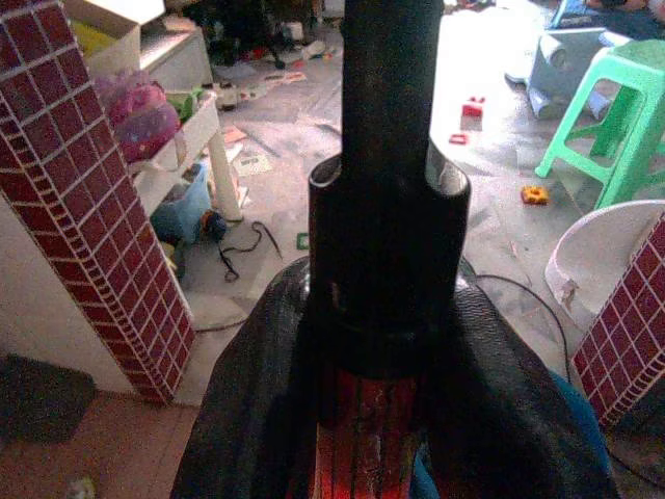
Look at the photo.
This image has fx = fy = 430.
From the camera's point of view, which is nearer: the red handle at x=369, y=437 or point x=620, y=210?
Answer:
The red handle at x=369, y=437.
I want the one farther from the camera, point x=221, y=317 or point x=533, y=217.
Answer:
Point x=533, y=217 is farther.
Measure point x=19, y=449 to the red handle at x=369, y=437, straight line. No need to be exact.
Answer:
About 0.93 meters.
